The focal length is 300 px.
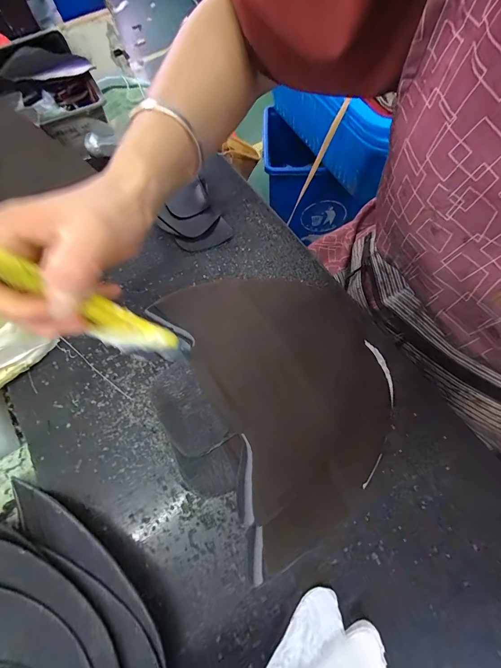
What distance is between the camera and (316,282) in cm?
29.4

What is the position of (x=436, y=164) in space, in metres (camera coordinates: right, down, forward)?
(0.113, -0.103, 0.184)

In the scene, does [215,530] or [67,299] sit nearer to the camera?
[67,299]

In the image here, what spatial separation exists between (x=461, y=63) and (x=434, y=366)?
0.242 metres

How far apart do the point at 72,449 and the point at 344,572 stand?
217 millimetres

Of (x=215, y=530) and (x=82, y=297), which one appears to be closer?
(x=82, y=297)

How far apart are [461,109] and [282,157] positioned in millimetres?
979

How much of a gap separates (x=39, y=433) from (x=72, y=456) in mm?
35

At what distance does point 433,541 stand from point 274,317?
0.202 meters

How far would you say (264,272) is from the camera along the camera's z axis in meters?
0.301

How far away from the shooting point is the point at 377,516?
0.712 ft

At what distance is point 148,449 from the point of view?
0.239m

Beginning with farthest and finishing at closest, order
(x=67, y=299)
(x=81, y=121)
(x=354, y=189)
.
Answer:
(x=354, y=189)
(x=81, y=121)
(x=67, y=299)

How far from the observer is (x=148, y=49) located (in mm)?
1850

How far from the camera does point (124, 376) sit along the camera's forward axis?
26.1cm

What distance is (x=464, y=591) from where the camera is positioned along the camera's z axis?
19.8 cm

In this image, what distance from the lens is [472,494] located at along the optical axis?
220 millimetres

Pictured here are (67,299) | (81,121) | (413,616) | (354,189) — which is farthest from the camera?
(354,189)

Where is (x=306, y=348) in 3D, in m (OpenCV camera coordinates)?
(0.050, 0.013, 0.266)

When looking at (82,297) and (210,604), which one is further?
(210,604)

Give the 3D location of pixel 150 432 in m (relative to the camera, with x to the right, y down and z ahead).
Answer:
(-0.081, 0.079, 0.243)

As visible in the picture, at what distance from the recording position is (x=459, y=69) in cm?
16.0

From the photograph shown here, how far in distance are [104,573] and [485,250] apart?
0.318m
